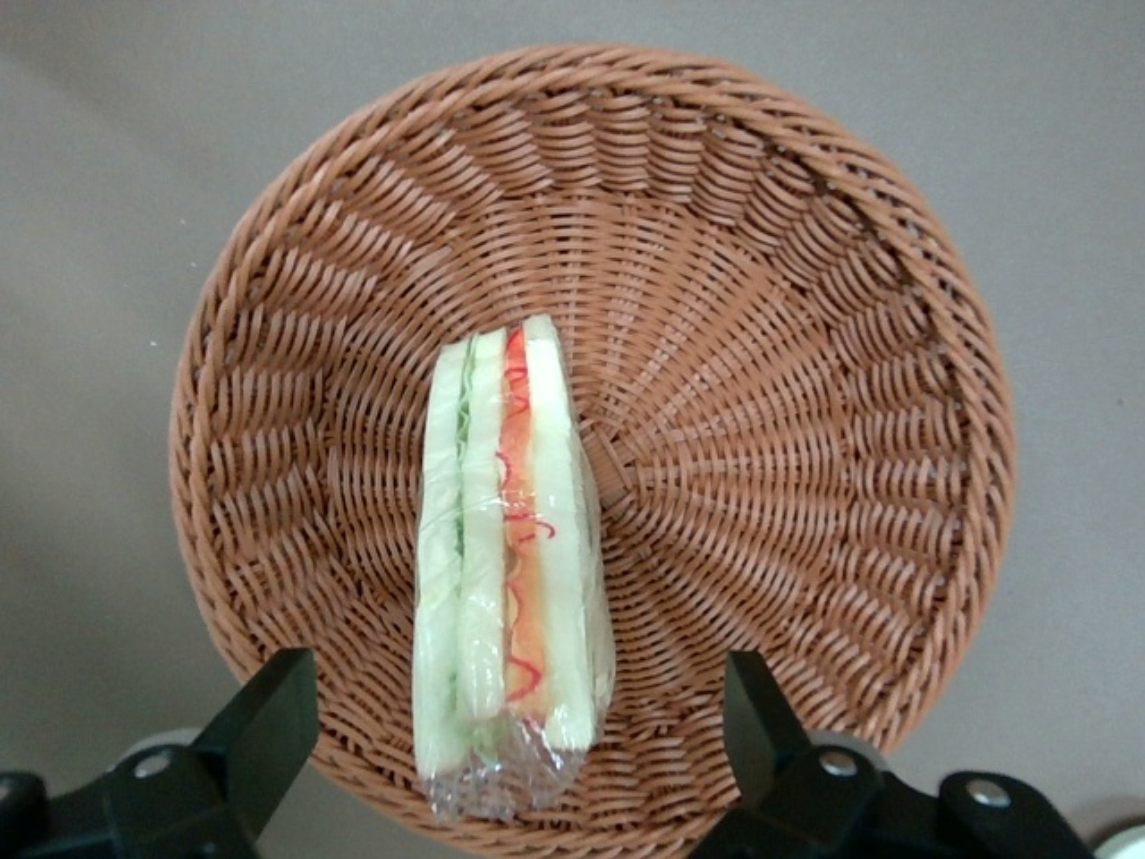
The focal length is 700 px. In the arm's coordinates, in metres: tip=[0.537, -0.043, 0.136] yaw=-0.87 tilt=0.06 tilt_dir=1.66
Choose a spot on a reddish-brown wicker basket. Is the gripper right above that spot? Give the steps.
Reddish-brown wicker basket: at (793, 401)
Where the gripper would land: (533, 630)
Error right in the image ~ 0.093 m
Error up in the image ~ 0.051 m
Image right, in the arm's axes = (cos(yaw), sin(yaw)) = (cos(-0.87), sin(-0.87)) = (0.645, -0.764)
Image up, in the arm's axes = (-sin(yaw), cos(yaw)) = (0.764, 0.645)
Move = error right * image right + error up * image up = 0.093 * (0.645, -0.764) + 0.051 * (0.764, 0.645) = (0.099, -0.038) m
New position = tip + move = (0.537, -0.043) + (0.099, -0.038) = (0.636, -0.081) m
Length of the move = sqrt(0.099**2 + (-0.038)**2) = 0.106 m
Lined up (within 0.02 m)? 0.106 >= 0.02, so no
